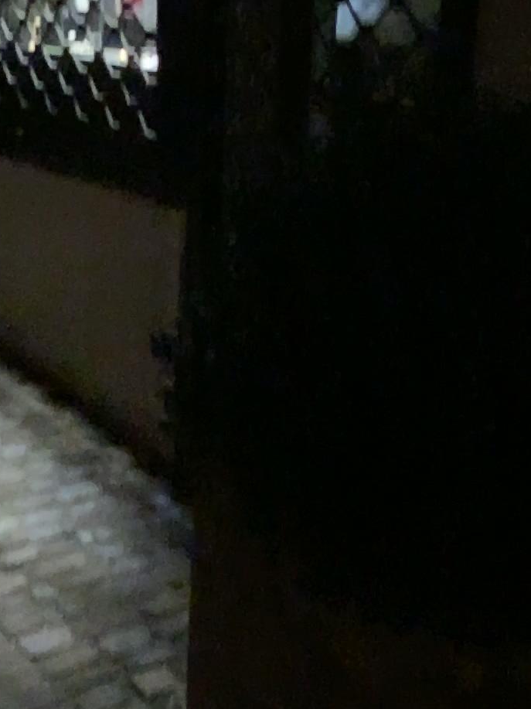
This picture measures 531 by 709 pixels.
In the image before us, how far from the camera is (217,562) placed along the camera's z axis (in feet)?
5.58

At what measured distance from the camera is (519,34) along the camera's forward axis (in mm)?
2077

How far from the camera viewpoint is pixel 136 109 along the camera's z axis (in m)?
3.09

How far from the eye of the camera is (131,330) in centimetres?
319
